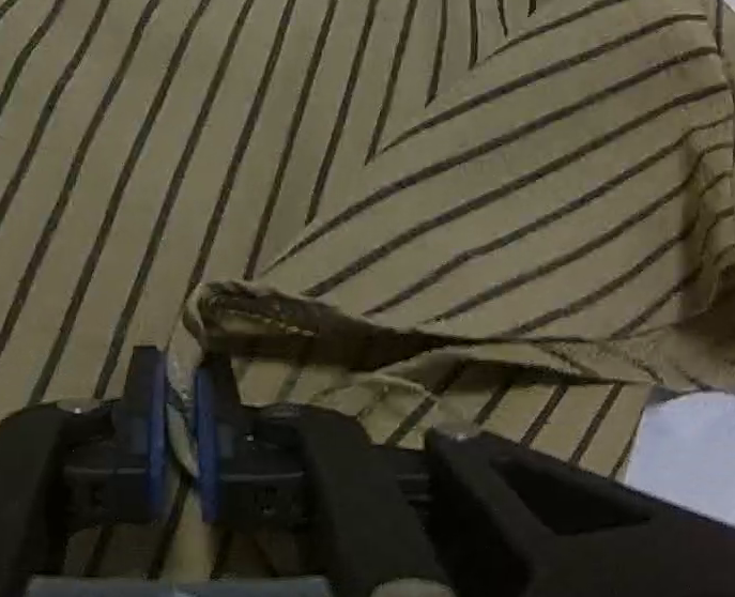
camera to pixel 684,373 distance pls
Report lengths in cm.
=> 19.6 cm
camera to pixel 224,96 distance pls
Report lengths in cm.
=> 18.1 cm
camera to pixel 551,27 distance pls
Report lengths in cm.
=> 19.5 cm
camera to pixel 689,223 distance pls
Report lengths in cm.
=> 19.6 cm
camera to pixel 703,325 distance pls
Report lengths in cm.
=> 19.8 cm
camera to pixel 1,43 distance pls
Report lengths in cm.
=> 16.6 cm
